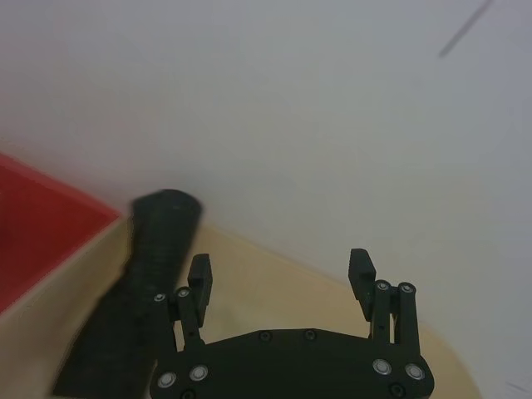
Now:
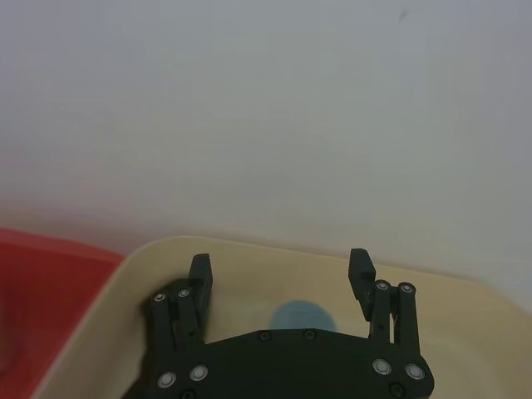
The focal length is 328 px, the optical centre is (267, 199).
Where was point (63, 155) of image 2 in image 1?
[104, 111]
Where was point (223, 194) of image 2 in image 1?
[235, 185]
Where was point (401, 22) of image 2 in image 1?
[420, 84]
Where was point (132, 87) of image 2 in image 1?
[194, 72]
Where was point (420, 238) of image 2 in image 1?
[390, 266]
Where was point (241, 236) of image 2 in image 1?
[238, 227]
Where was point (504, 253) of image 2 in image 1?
[454, 296]
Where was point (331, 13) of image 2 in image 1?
[372, 63]
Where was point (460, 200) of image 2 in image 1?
[429, 239]
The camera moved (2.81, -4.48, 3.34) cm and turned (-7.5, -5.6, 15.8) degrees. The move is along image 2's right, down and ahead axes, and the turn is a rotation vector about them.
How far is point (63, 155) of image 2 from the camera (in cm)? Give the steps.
In image 1: (104, 111)
Lens distortion: small
With the camera's turn undone = (104, 111) rotated by (7.5, 5.6, -15.8) degrees = (114, 113)
Disparity in x = 114 - 63 = 51 px
Pixels from centre = 114 - 267 = -153 px
Depth = (focal length · move right - pixels from centre · move ahead) / disparity = (328 · 2.81 - (-153) · 3.34) / 51 = (921.68 - (-511.02)) / 51 = 1432.7 / 51 = 28.1 cm
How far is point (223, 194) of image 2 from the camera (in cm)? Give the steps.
In image 1: (235, 185)
Lens distortion: small
With the camera's turn undone = (235, 185) rotated by (7.5, 5.6, -15.8) degrees = (258, 147)
Disparity in y = 147 - 194 = -47 px
Pixels from centre = 147 - 199 = -52 px
Depth = (focal length · move down - pixels from centre · move ahead) / disparity = (328 · (-4.48) - (-52) · 3.34) / (-47) = (-1469.44 - (-173.68)) / (-47) = -1295.76 / (-47) = 27.6 cm
